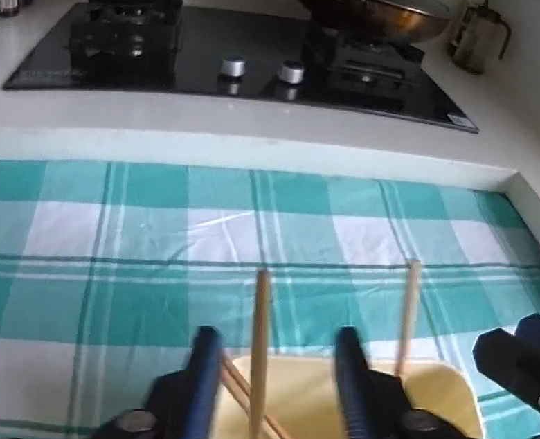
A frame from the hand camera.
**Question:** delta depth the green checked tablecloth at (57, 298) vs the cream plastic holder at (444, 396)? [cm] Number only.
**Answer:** 12.0

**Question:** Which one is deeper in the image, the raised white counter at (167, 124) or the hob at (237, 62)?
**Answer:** hob

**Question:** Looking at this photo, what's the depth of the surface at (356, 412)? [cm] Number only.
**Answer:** 9.3

